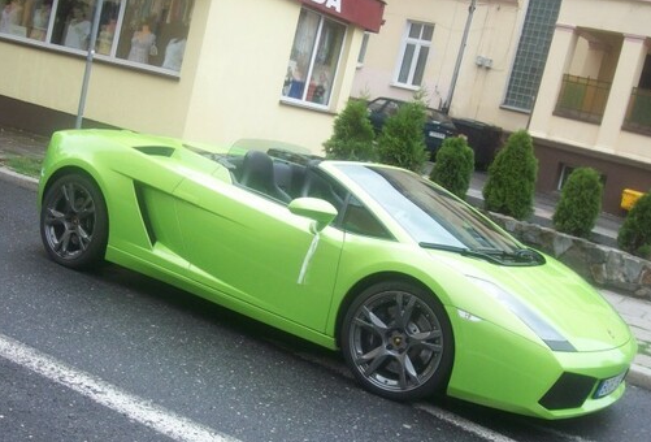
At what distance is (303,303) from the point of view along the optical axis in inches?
198

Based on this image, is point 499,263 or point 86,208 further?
point 86,208

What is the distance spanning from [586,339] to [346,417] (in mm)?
1415

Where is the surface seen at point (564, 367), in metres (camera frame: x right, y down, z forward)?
(1.25, 0.76, 4.31)

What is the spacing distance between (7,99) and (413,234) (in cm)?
1046

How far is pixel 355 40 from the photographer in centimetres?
1538

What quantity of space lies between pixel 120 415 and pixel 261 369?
117 cm

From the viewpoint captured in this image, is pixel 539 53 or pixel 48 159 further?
pixel 539 53

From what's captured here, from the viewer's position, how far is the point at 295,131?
47.5ft

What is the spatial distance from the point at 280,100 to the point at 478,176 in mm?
7549

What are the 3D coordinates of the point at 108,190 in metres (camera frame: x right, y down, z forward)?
(-1.54, -0.22, 5.79)

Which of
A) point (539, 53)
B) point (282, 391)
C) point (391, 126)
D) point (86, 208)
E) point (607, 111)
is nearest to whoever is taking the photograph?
point (282, 391)

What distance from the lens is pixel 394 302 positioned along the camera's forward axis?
4.75 m

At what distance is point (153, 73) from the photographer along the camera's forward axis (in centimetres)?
1208

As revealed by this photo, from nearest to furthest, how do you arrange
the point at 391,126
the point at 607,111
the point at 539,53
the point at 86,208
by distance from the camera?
1. the point at 86,208
2. the point at 391,126
3. the point at 607,111
4. the point at 539,53

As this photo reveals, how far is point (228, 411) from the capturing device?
4152 millimetres

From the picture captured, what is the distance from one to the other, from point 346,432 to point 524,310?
1192mm

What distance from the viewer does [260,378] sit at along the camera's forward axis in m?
4.71

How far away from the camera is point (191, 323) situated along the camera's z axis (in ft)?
18.1

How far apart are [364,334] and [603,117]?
15.5 meters

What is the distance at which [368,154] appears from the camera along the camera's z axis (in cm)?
1029

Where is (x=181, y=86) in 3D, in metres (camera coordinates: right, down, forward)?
(-2.08, -1.94, 11.81)

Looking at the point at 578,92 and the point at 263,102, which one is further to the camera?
the point at 578,92
